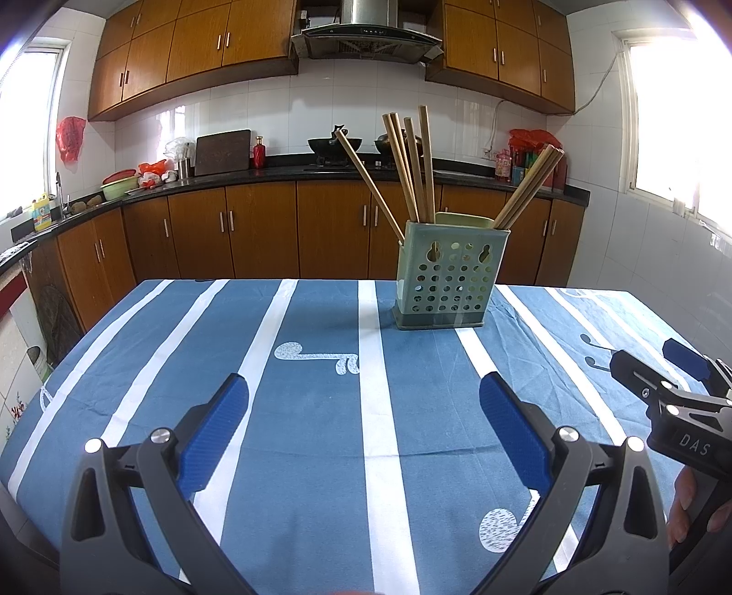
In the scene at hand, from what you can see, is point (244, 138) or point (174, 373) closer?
point (174, 373)

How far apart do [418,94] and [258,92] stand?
3.699ft

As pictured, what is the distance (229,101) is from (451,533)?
2286 mm

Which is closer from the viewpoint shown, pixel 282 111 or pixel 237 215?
pixel 237 215

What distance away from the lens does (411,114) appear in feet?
5.44

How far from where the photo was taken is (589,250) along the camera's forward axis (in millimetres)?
1517

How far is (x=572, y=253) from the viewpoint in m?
1.65

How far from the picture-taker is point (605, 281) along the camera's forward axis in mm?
1385

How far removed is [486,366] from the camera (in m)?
0.30

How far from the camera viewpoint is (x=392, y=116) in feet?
0.71

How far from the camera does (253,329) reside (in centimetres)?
35.2

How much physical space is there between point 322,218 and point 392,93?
1.11 m

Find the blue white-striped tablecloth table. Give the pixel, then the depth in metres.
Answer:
(320, 458), 0.201 metres

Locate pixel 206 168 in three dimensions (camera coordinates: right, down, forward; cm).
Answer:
(-110.7, -91.2, 158.5)

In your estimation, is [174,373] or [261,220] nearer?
[174,373]

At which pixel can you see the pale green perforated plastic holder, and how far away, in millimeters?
[451, 275], 337 millimeters

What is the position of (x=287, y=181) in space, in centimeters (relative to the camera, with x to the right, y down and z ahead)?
(-38.8, -58.7, 128.6)

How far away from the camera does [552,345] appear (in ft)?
1.12

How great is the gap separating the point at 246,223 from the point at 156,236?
61.9 cm
